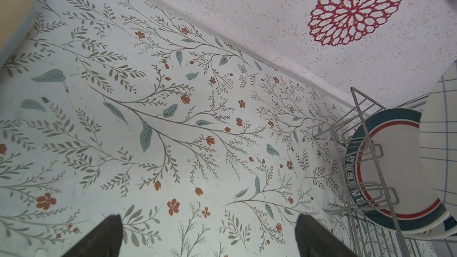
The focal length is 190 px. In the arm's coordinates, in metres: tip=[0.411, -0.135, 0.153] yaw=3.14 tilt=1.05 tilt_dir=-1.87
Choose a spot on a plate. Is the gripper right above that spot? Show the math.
Plate: pixel (421, 212)
Spot straight below the gripper: (152, 226)
Error right in the picture ≈ 0.369 m
Error up in the picture ≈ 0.017 m
Picture right, in the arm's axes = (cos(yaw), sin(yaw)) = (cos(3.14), sin(3.14)) = (-1.000, 0.002)
Picture up, in the arm's axes = (-sin(yaw), cos(yaw)) = (-0.002, -1.000)
Move = error right × picture right + error up × picture up = 0.369 × (-1.000, 0.002) + 0.017 × (-0.002, -1.000) = (-0.369, -0.016) m
Target = tip + move = (0.411, -0.135) + (-0.369, -0.016) = (0.042, -0.151) m
Length of the move = √((-0.369)² + (-0.016)²) = 0.369 m
Lined up (within 0.02 m)? 0.369 ≥ 0.02, so no
